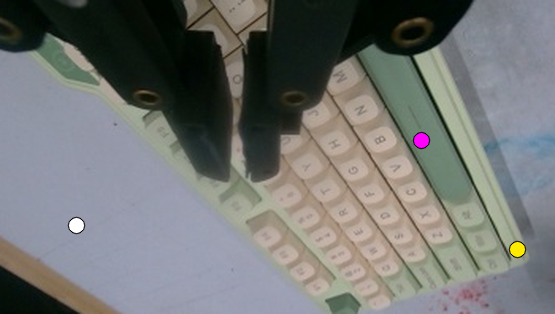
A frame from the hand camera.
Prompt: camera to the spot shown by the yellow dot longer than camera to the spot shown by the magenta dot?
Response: Yes.

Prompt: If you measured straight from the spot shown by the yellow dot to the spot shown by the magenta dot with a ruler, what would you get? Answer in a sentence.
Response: The distance from the spot shown by the yellow dot to the spot shown by the magenta dot is 11.1 cm.

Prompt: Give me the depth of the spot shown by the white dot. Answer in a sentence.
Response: The range from the camera to the spot shown by the white dot is 28.4 cm.

